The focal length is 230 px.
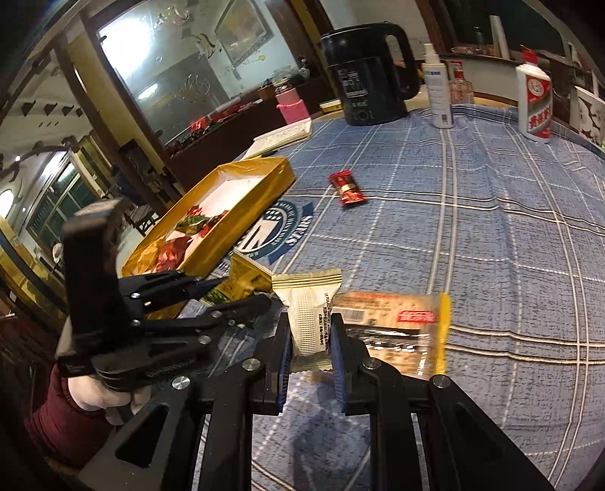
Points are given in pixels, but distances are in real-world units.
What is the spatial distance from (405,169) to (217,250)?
275mm

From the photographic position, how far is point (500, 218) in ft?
0.585

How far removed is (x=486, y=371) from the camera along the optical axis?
11.1 centimetres

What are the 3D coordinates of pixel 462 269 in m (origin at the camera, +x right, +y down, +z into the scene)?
(0.132, 0.008, 0.168)

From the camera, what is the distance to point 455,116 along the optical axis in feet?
1.120

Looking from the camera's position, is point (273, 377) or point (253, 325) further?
point (253, 325)

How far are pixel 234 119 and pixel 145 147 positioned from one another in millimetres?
588

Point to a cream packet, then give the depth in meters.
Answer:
(308, 313), 0.117 meters

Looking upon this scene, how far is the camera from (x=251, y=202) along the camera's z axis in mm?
310

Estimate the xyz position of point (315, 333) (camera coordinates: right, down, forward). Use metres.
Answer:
(0.004, 0.036, 0.111)

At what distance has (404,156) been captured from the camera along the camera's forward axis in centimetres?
30.9

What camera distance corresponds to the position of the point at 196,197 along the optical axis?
458mm

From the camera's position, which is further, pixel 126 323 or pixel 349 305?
pixel 349 305

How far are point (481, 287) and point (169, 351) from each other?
225 millimetres

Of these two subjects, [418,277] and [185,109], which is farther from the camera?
[185,109]

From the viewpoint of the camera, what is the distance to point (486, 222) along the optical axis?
0.184 meters

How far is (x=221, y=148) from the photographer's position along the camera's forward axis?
4.190 feet

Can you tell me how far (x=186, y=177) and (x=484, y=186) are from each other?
1487 mm
